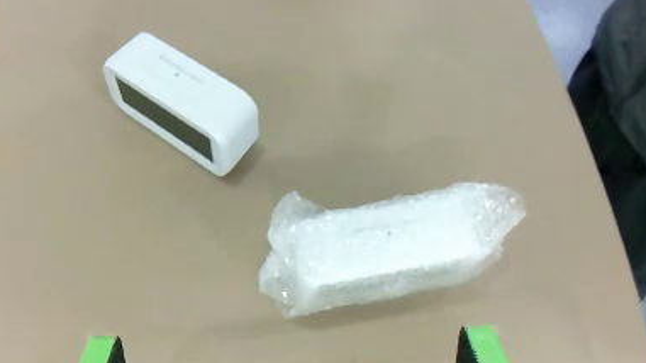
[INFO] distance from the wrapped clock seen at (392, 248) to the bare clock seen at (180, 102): 20 cm
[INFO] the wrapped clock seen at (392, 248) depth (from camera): 42 cm
